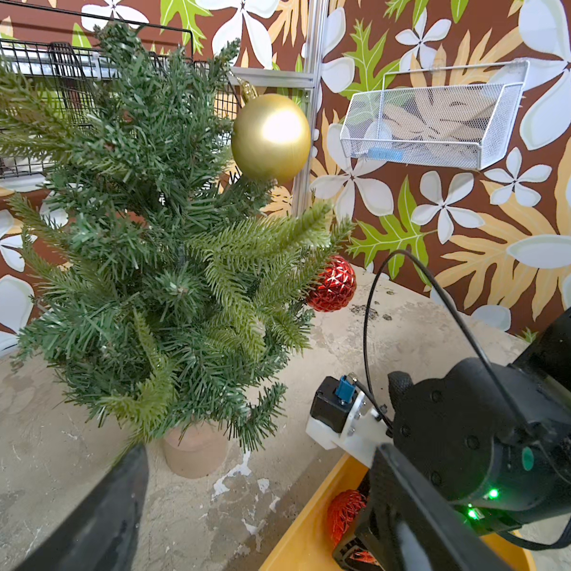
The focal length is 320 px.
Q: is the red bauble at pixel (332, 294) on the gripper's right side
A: Yes.
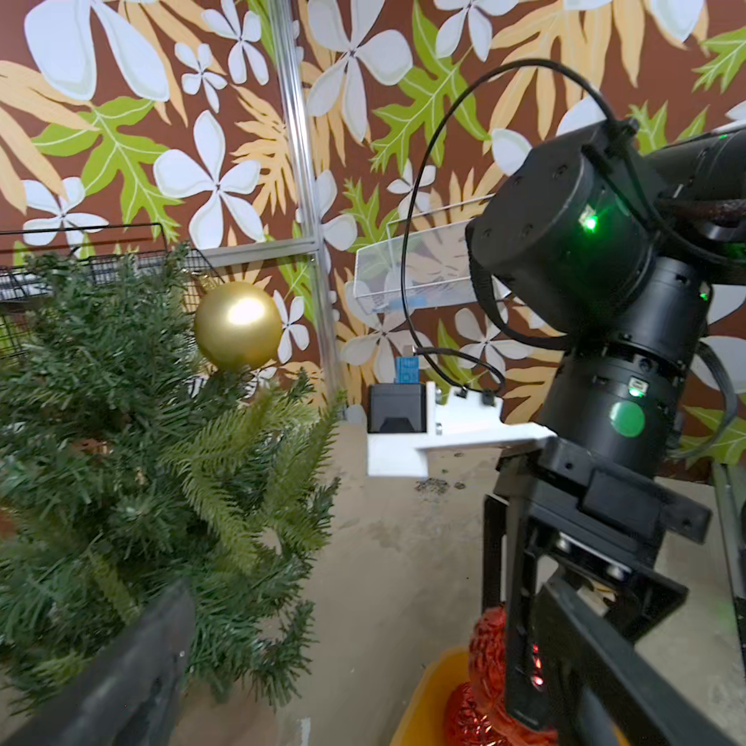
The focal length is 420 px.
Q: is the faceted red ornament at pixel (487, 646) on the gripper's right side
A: Yes.
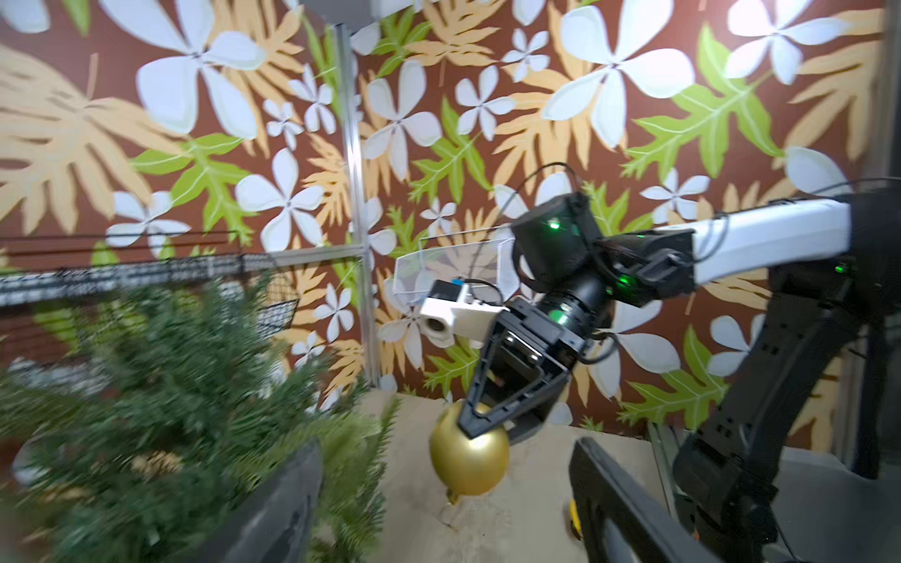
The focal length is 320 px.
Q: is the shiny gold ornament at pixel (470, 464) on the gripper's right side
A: Yes.
